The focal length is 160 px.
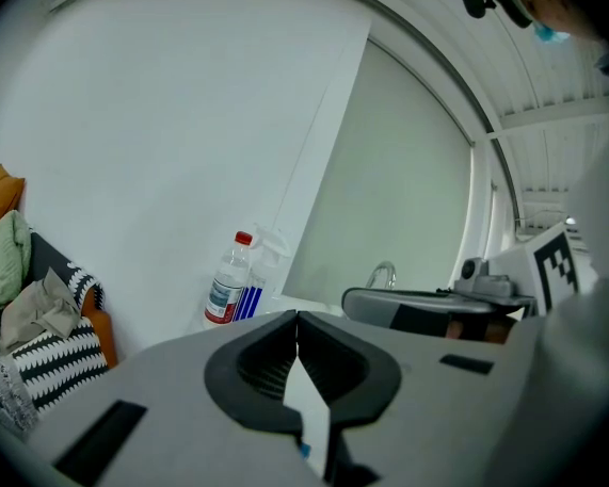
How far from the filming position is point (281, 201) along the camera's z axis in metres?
0.459

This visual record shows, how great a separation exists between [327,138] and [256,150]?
0.240 metres

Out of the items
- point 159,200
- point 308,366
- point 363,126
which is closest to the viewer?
point 308,366

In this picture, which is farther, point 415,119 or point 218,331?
point 415,119

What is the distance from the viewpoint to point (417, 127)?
0.813 metres

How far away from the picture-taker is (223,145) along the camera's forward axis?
1.256 feet

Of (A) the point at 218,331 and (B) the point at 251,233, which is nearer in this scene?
(A) the point at 218,331

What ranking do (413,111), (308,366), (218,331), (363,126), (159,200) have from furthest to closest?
(413,111)
(363,126)
(159,200)
(308,366)
(218,331)

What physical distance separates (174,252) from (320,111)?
0.651 metres

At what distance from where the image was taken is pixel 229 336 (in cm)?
7.1

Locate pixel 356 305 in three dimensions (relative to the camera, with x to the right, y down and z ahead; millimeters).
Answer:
(39, 46, 115)

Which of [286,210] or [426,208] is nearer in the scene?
[286,210]

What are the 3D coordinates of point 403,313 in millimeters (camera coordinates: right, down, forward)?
(64, 46, 93)

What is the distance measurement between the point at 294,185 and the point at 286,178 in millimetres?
34

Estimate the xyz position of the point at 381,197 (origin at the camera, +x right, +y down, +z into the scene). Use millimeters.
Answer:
(407, -237, 788)

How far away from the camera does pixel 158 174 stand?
33.7 cm

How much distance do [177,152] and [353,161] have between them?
723 mm

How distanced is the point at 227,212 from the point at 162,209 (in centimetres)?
19.9

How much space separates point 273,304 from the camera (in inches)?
18.80

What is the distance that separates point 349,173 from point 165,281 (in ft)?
2.779

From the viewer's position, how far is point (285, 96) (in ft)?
1.329

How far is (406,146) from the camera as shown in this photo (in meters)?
0.800

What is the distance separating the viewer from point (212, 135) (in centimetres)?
36.8
